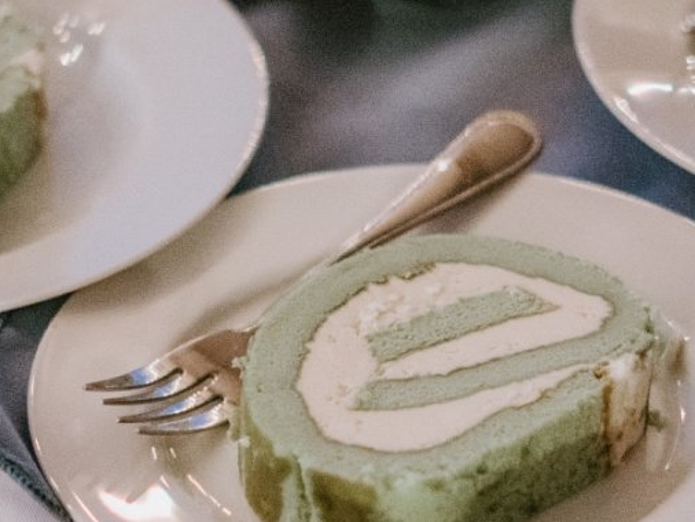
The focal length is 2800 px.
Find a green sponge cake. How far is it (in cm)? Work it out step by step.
Position in the image: (437, 397)
Endpoints: (241, 463), (653, 324)
Size in the image = √((653 − 241)² + (463 − 324)²) = 435 px
Real size ≈ 10.2 cm
Depth = focal length × real size ÷ size in the image = 2800 × 10.2 ÷ 435 = 65.7 cm
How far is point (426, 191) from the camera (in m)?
0.726
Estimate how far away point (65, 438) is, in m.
0.660
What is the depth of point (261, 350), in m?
0.670
